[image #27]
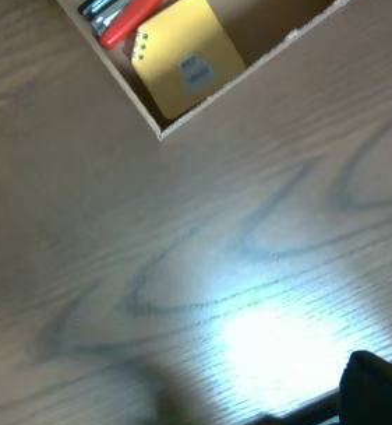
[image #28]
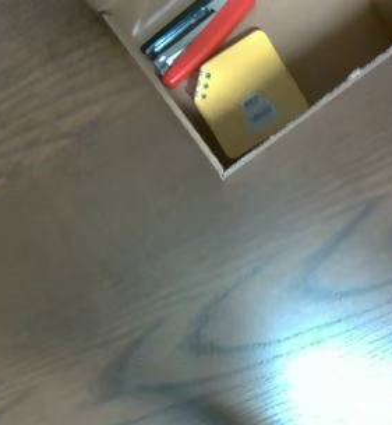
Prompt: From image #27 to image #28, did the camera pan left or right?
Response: Left

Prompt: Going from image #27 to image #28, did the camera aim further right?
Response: No

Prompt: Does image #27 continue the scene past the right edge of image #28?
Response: Yes

